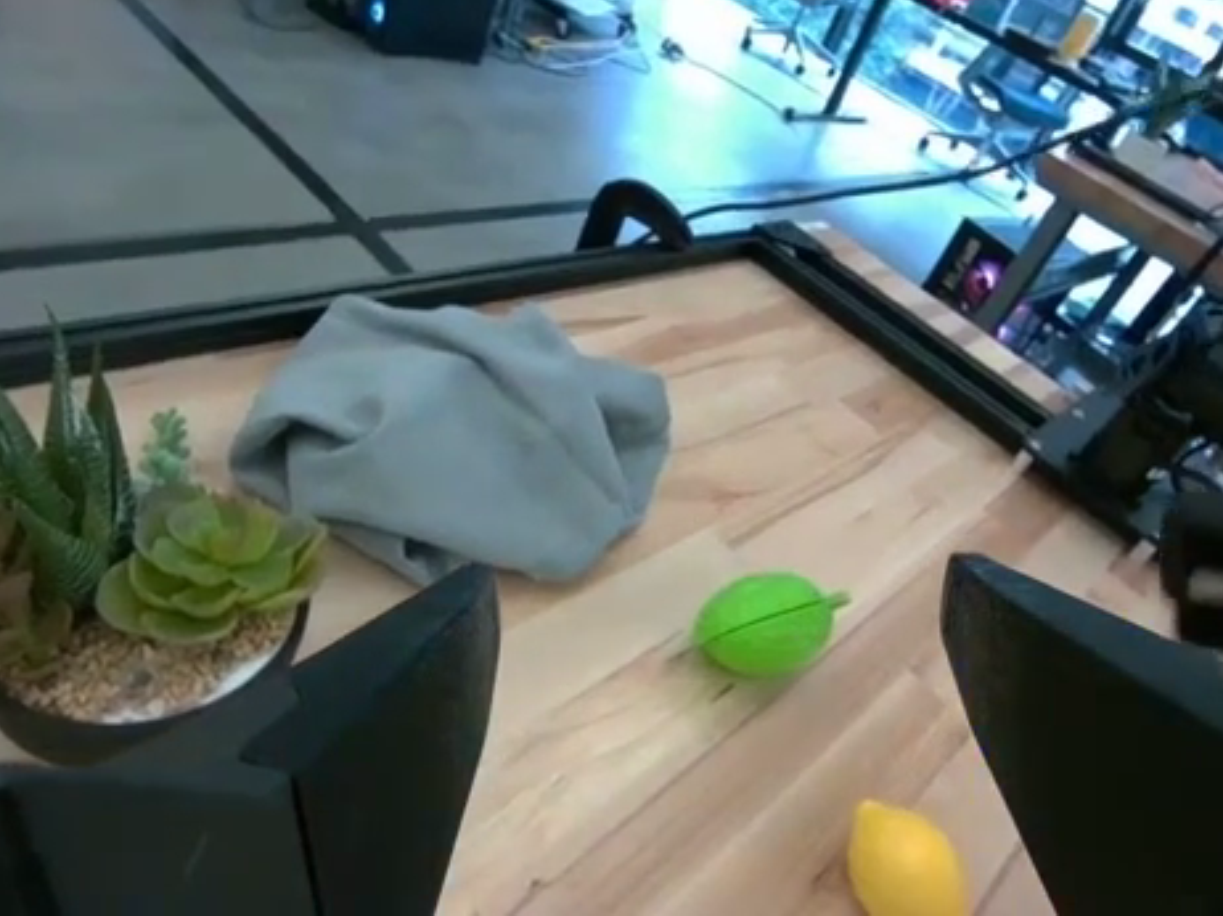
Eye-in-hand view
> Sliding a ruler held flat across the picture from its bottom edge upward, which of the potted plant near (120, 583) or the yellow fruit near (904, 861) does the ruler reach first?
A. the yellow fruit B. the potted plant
A. the yellow fruit
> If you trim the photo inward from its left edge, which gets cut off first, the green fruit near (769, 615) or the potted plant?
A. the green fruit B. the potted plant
B. the potted plant
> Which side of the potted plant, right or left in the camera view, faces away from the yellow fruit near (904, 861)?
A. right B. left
B. left
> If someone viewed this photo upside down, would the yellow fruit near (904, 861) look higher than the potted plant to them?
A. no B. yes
B. yes
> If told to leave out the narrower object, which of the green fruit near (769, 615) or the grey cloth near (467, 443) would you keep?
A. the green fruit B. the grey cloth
B. the grey cloth
